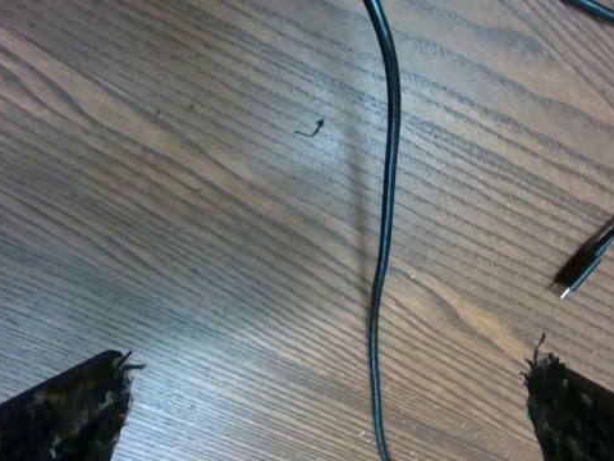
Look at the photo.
Query: How far off is point (348, 327) from whoever took this picture, in metres? Roughly is fine. Leave out the unit.
Result: 0.21
Query: How far is point (138, 240) beyond point (22, 400) as seen from the camera, in metres? Roughly is fine. Leave out the unit.
Result: 0.11
Query: Point (104, 226) — depth, in metres? Roughly is fine. Leave out the unit.
Result: 0.18
Query: Tell me the distance from the viewpoint to point (408, 106). Give it in metres. Roughly is fine. Leave out the unit.
Result: 0.18
Query: quick check: point (583, 188) or point (102, 65) closer to cam?
Result: point (102, 65)
